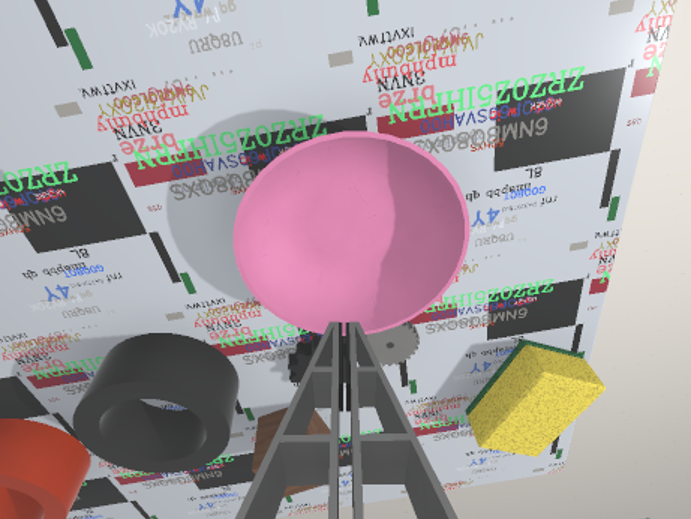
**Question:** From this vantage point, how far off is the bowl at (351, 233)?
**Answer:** Depth: 0.280 meters.

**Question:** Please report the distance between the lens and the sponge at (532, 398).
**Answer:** It's 0.335 meters away.

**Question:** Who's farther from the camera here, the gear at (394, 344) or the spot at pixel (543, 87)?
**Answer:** The gear at (394, 344) is deeper.

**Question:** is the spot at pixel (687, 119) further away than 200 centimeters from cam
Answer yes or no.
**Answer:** No.

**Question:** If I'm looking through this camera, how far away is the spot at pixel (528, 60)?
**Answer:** 0.231 meters from the camera.

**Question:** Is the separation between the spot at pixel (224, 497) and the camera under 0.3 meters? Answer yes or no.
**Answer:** No.

